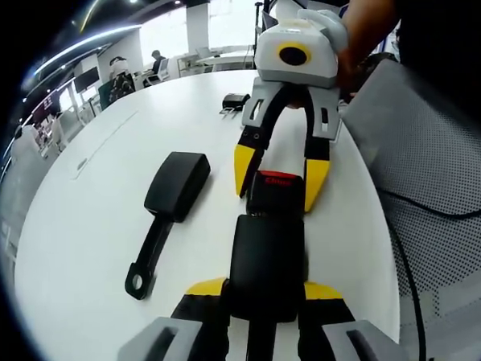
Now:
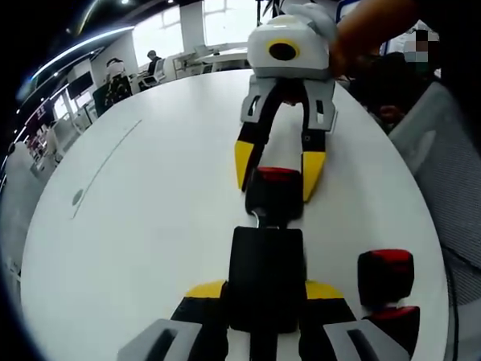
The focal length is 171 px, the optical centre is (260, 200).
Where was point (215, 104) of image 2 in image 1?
[195, 96]
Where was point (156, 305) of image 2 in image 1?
[116, 210]
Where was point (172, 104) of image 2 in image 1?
[164, 97]
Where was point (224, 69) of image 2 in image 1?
[224, 70]
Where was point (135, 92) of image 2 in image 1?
[138, 89]
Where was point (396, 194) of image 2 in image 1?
hidden
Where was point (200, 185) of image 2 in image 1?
[165, 143]
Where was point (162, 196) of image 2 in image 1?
[140, 151]
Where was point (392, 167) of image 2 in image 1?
hidden
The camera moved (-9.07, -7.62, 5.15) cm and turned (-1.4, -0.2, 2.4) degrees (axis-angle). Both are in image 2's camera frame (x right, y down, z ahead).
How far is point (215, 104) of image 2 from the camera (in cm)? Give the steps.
In image 1: (195, 96)
Lens distortion: too large to triangulate
Depth by eye ≈ 32.1 cm
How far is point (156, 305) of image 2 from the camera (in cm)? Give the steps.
In image 1: (116, 210)
Lens distortion: too large to triangulate
Depth by eye ≈ 10.8 cm
